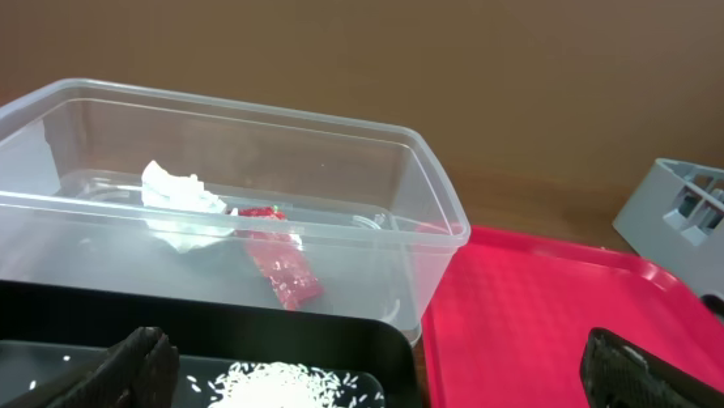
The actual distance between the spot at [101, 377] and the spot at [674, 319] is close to 19.1 inches.
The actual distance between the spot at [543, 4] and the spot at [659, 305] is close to 15.0 inches.
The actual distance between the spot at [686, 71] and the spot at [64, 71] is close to 33.1 inches.
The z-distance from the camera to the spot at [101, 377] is 2.9 inches.
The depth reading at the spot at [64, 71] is 21.7 inches.
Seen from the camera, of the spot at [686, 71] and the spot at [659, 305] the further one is the spot at [686, 71].
